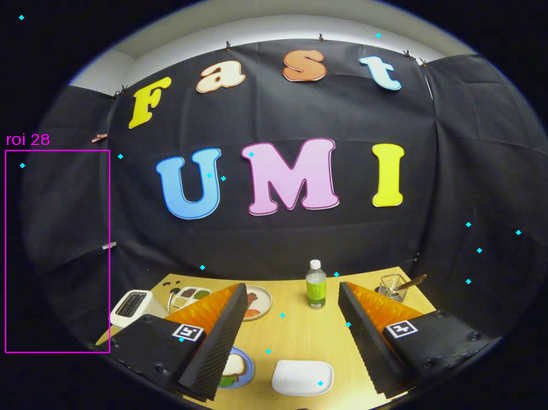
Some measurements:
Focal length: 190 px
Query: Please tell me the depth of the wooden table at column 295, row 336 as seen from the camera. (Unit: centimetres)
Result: 40.6 cm
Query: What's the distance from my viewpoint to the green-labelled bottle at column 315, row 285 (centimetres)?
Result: 47.7 cm
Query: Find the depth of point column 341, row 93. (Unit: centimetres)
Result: 61.4 cm
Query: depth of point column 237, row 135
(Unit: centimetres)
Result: 68.6 cm
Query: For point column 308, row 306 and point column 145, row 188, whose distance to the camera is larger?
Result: point column 145, row 188
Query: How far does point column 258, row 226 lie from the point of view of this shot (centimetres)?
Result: 74.8 cm
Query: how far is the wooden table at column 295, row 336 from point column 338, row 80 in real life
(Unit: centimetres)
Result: 109.8 cm
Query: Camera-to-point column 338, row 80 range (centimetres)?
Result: 60.1 cm
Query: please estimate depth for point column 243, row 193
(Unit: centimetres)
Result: 72.7 cm
